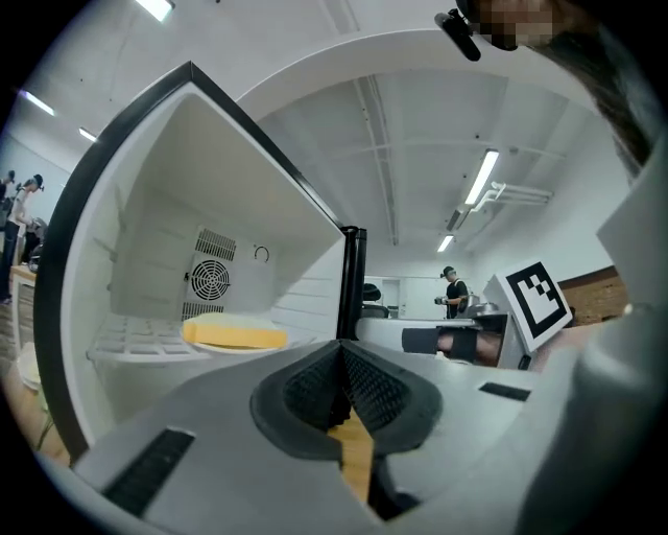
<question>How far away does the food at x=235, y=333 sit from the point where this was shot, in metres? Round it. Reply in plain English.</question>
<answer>The estimated depth of the food at x=235, y=333 from the camera is 0.13 m.</answer>
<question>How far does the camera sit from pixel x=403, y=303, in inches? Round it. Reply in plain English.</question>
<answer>In camera coordinates, pixel x=403, y=303 has a depth of 182 in.</answer>
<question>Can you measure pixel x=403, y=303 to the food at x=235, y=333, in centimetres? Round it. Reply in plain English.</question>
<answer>The vector from pixel x=403, y=303 to the food at x=235, y=333 has a length of 513 cm.</answer>
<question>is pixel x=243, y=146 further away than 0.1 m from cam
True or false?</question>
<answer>true</answer>
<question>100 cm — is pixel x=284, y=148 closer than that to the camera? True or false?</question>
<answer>false</answer>
